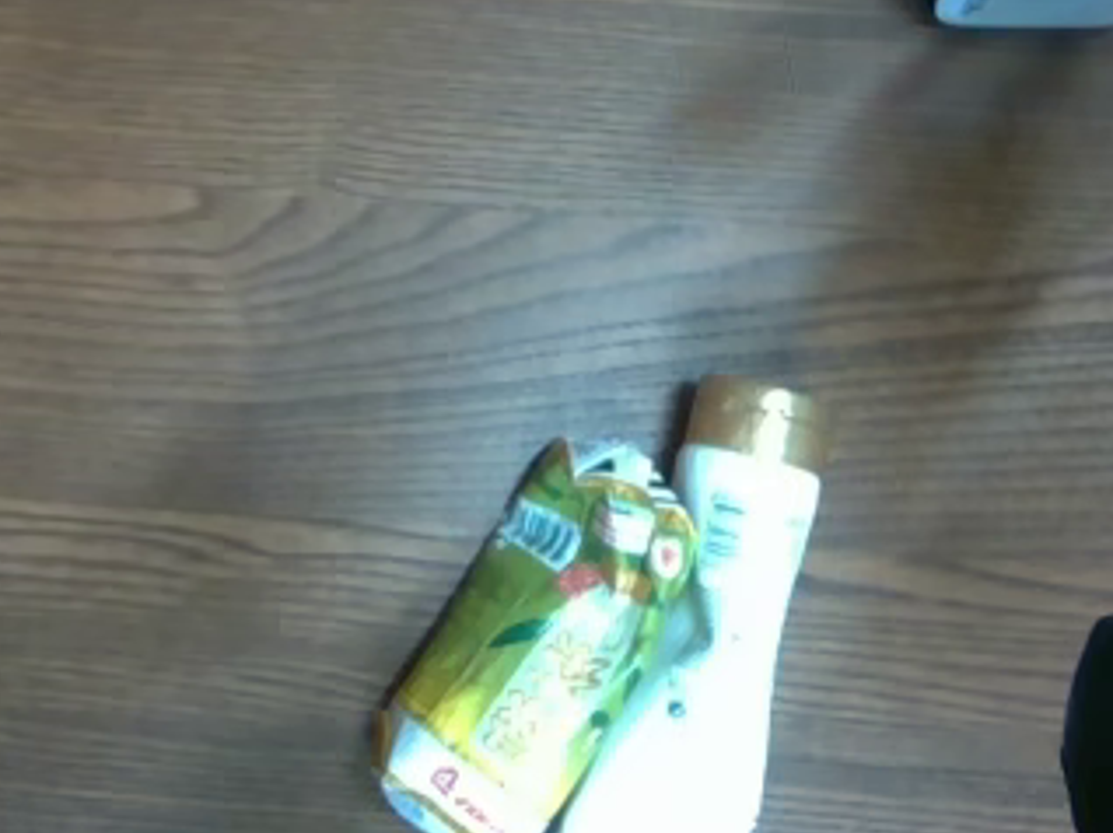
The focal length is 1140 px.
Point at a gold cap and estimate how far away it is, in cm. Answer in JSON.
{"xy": [754, 418], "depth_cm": 37.7}
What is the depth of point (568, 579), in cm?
37.2
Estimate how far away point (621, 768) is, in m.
0.366
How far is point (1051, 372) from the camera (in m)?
0.430
